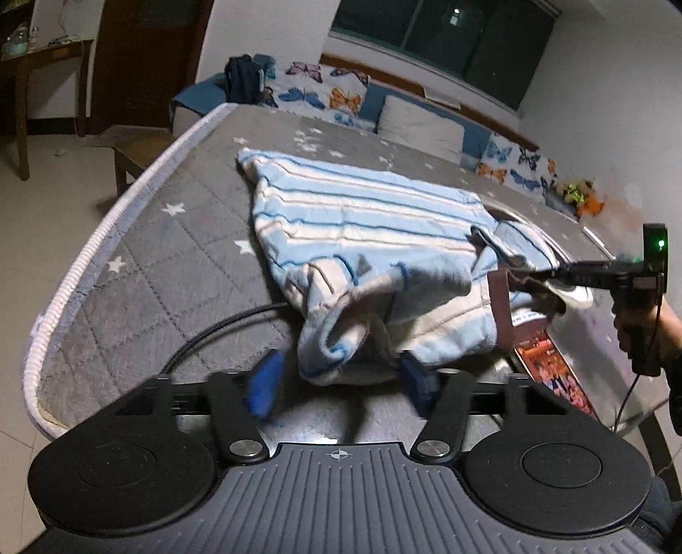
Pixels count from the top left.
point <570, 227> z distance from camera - 2.6 feet.
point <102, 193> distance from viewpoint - 4.2 feet.
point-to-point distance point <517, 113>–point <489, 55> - 2.2 feet.
